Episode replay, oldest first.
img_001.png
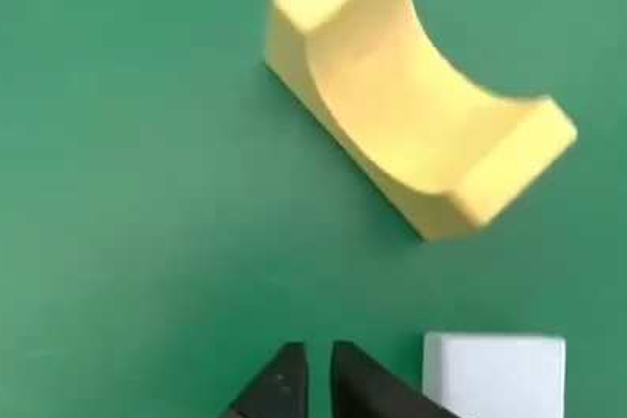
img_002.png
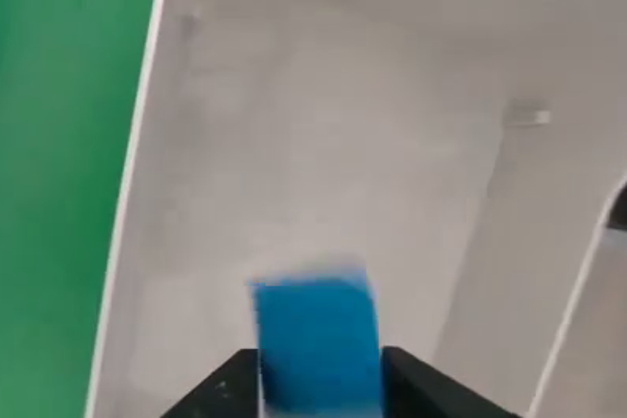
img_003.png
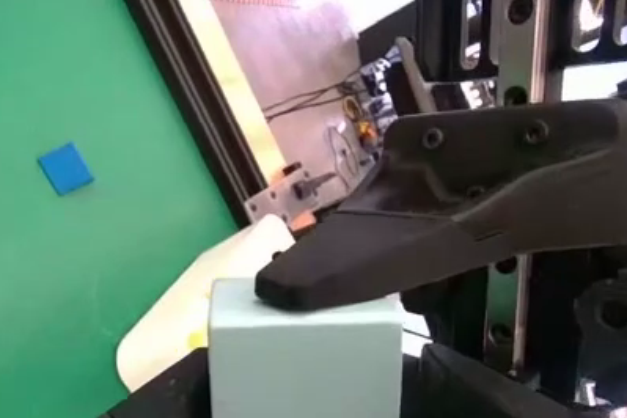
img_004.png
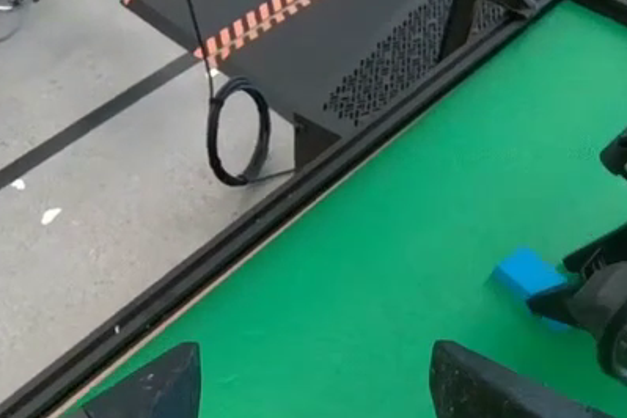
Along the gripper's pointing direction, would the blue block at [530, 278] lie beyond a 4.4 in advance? yes
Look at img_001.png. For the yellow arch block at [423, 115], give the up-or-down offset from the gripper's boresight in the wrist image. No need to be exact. 2 in up
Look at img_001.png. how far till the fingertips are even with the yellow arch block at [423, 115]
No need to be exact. 1 in
